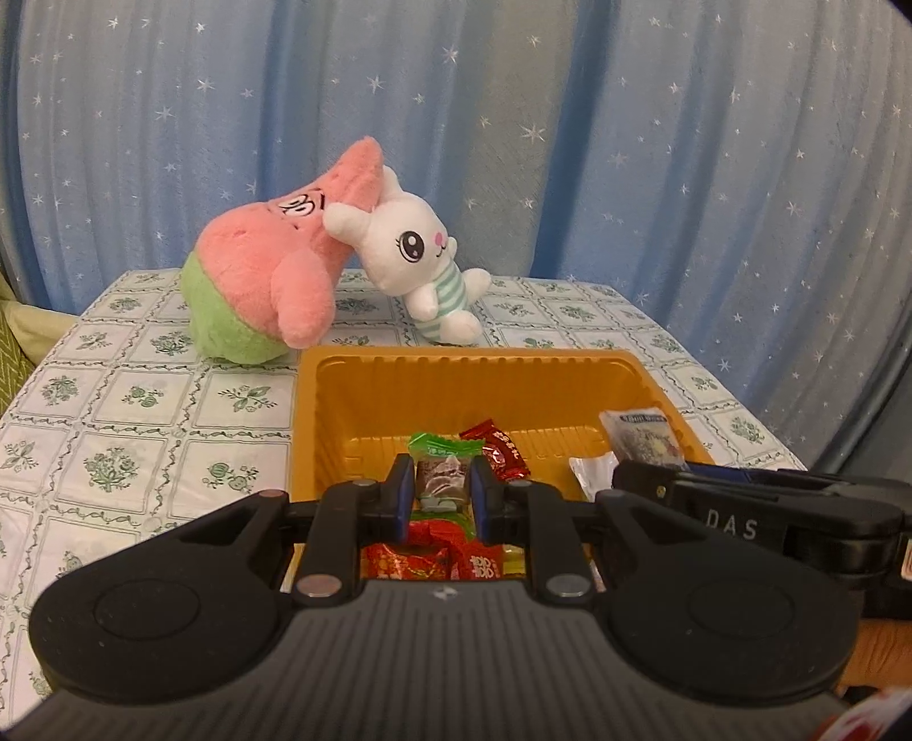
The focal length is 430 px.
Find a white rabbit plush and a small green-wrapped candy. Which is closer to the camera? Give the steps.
White rabbit plush: at (415, 267), depth ~ 38.1 cm
Small green-wrapped candy: at (440, 474), depth ~ 13.6 cm
Comparison: 13.6 < 38.1
Answer: small green-wrapped candy
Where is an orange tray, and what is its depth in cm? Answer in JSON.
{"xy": [479, 365], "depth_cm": 30.9}
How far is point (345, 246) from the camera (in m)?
0.38
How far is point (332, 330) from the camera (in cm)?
44.1
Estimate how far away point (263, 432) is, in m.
0.30
